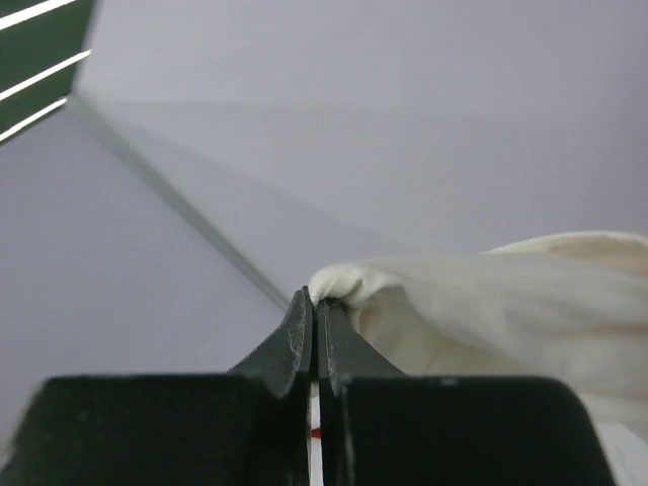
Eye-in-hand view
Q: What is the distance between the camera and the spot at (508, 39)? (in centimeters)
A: ~40.4 centimeters
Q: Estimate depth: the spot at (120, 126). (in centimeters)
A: ~89.3 centimeters
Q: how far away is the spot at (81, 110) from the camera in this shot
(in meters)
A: ~0.852 meters
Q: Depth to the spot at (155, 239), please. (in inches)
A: ~36.0 inches
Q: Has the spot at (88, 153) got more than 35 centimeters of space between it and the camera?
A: yes
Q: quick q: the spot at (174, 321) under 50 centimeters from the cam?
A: no
